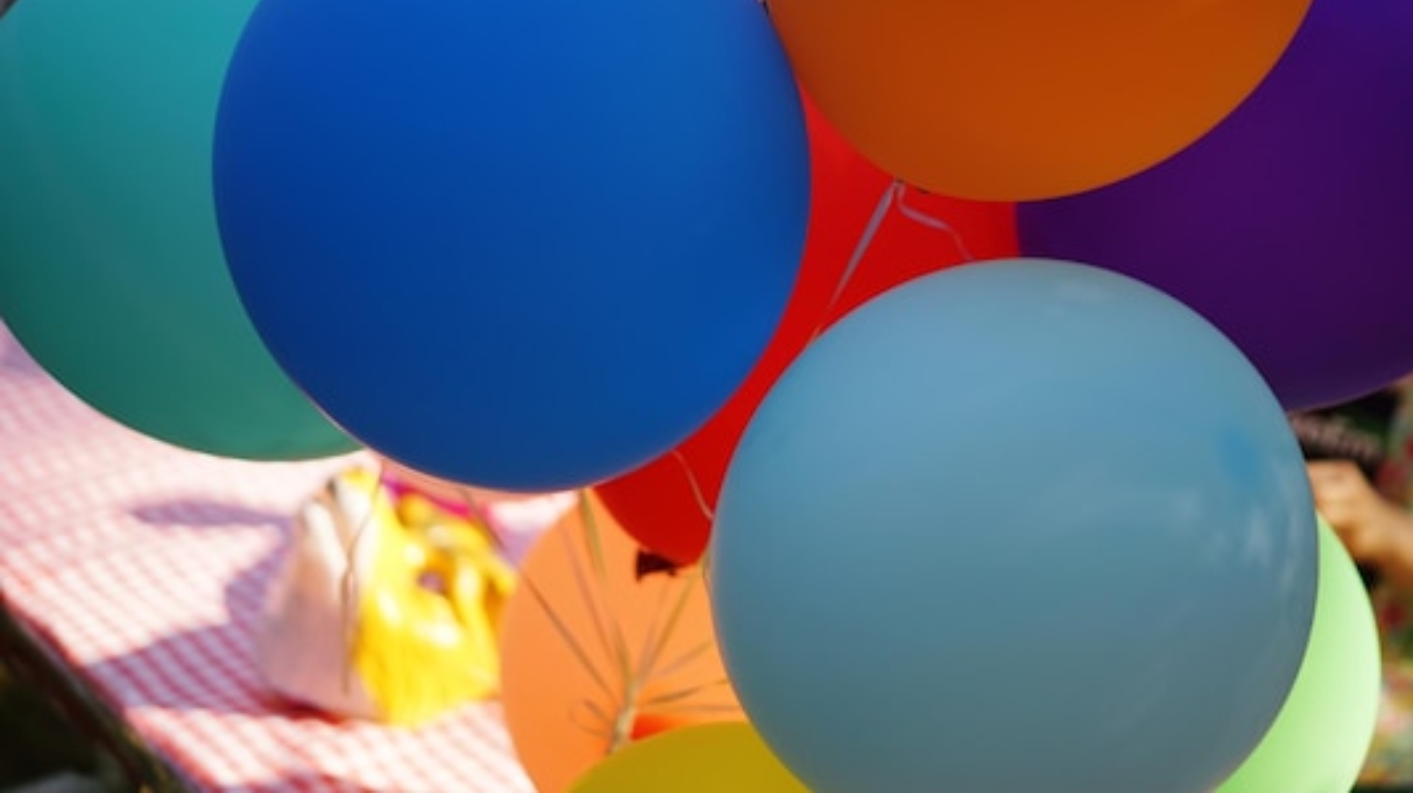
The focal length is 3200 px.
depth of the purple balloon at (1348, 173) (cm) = 161
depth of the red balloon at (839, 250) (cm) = 168
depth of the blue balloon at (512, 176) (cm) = 147
